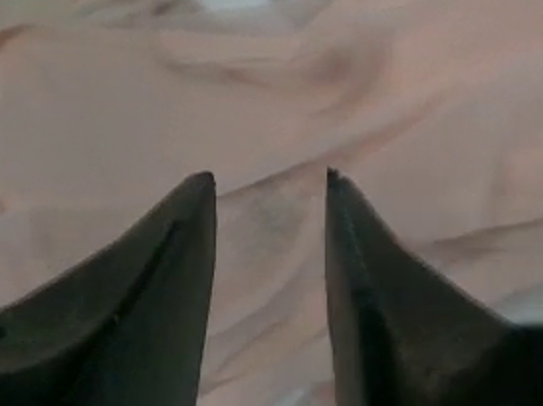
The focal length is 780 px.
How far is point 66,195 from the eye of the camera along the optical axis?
29.9 cm

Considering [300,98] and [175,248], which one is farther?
[300,98]

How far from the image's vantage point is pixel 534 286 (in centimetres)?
29.2

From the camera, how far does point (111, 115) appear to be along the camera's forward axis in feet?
0.953

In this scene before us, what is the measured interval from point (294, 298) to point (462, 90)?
9.8 cm

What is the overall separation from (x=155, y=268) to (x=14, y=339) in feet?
0.083

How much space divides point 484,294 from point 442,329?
22.0 centimetres

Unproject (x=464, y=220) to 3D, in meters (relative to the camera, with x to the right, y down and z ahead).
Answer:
(0.069, 0.006, 0.279)

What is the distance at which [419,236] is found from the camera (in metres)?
0.282

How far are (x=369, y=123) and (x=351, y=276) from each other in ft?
0.612

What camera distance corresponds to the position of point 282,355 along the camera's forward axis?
29.6 cm

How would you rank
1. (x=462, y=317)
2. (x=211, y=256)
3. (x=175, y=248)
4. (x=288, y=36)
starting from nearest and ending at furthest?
(x=462, y=317) < (x=175, y=248) < (x=211, y=256) < (x=288, y=36)

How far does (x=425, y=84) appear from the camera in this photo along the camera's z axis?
11.16 inches

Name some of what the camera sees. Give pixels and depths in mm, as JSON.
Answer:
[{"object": "bra", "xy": [438, 62], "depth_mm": 284}]

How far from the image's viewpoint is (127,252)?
10.5cm

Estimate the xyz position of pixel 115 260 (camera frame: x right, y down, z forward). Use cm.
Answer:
(-2.0, 0.7, 10.3)

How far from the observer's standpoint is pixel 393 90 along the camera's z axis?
28.3 centimetres

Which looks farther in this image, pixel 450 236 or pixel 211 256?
pixel 450 236
